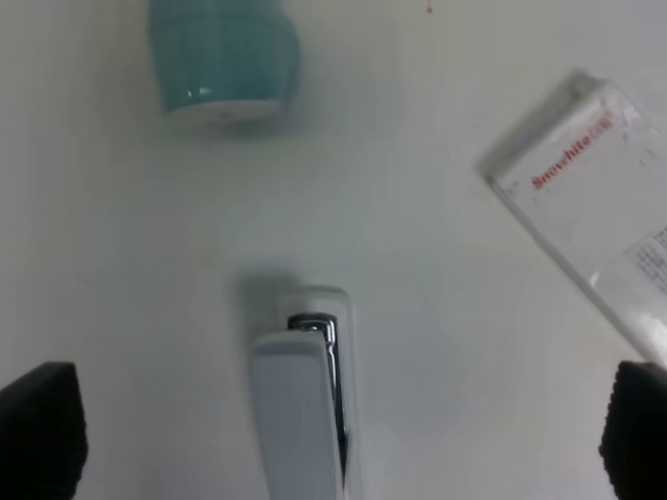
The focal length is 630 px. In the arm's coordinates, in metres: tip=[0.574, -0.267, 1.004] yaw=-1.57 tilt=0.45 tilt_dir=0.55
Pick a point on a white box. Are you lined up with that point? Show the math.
White box: pixel (585, 197)
Spot straight below the gripper: (430, 295)
Gap right in the image ≈ 0.077 m
Gap up in the image ≈ 0.055 m
Image right, in the arm's axes = (cos(yaw), sin(yaw)) = (cos(-1.57), sin(-1.57)) = (0.001, -1.000)
Image up, in the arm's axes = (-sin(yaw), cos(yaw)) = (1.000, 0.001)
Move = gap right × image right + gap up × image up = 0.077 × (0.001, -1.000) + 0.055 × (1.000, 0.001) = (0.055, -0.077) m
New position = tip + move = (0.574, -0.267) + (0.055, -0.077) = (0.629, -0.344) m
Length of the move = √(0.055² + (-0.077)²) = 0.095 m
Lined up (within 0.02 m)? 0.095 ≥ 0.02, so no
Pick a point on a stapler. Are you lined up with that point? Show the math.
Stapler: pixel (303, 400)
Spot straight below the gripper: (430, 295)
Gap right in the image ≈ -0.058 m
Gap up in the image ≈ -0.047 m
Image right, in the arm's axes = (cos(yaw), sin(yaw)) = (cos(-1.57), sin(-1.57)) = (0.001, -1.000)
Image up, in the arm's axes = (-sin(yaw), cos(yaw)) = (1.000, 0.001)
Move = gap right × image right + gap up × image up = -0.058 × (0.001, -1.000) + (-0.047) × (1.000, 0.001) = (-0.047, 0.058) m
New position = tip + move = (0.574, -0.267) + (-0.047, 0.058) = (0.527, -0.209) m
Length of the move = √((-0.047)² + 0.058²) = 0.075 m
Lined up (within 0.02 m)? 0.075 ≥ 0.02, so no
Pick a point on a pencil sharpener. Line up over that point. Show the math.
Pencil sharpener: pixel (220, 54)
Spot straight below the gripper: (430, 295)
Gap right in the image ≈ -0.090 m
Gap up in the image ≈ 0.115 m
Image right, in the arm's axes = (cos(yaw), sin(yaw)) = (cos(-1.57), sin(-1.57)) = (0.001, -1.000)
Image up, in the arm's axes = (-sin(yaw), cos(yaw)) = (1.000, 0.001)
Move = gap right × image right + gap up × image up = -0.090 × (0.001, -1.000) + 0.115 × (1.000, 0.001) = (0.115, 0.090) m
New position = tip + move = (0.574, -0.267) + (0.115, 0.090) = (0.689, -0.177) m
Length of the move = √(0.115² + 0.090²) = 0.146 m
Lined up to begin with (within 0.02 m)? 0.146 ≥ 0.02, so no
